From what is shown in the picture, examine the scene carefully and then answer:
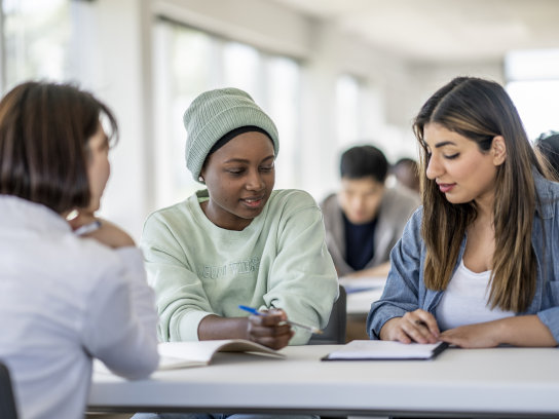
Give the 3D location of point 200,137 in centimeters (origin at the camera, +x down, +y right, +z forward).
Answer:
(-19, -20, 210)

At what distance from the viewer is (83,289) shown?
123cm

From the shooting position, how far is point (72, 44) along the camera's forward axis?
5.93 m

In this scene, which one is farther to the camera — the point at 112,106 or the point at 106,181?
the point at 112,106

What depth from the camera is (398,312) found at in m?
2.02

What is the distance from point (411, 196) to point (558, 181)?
8.52 ft

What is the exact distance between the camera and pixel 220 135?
206cm

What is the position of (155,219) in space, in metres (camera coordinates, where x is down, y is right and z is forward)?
(0.03, -0.33, 2.15)

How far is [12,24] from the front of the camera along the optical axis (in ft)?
17.2

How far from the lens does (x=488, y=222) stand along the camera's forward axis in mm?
2046

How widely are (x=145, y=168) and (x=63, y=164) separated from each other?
16.1ft

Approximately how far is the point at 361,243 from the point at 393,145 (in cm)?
939

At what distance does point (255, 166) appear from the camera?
2057 mm

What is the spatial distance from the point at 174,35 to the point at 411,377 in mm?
6195

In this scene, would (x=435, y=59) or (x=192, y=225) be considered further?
(x=435, y=59)

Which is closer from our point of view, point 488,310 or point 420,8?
point 488,310

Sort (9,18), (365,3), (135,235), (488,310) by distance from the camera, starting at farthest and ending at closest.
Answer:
(365,3) → (135,235) → (9,18) → (488,310)

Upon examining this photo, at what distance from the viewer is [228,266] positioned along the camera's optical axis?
6.89ft

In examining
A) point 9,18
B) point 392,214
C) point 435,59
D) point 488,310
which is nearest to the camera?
point 488,310

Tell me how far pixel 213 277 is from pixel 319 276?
0.29 m

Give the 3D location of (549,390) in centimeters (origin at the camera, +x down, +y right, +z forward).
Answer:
(29, 44, 131)

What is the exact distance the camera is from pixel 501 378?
137cm

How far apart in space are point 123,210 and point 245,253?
13.7ft
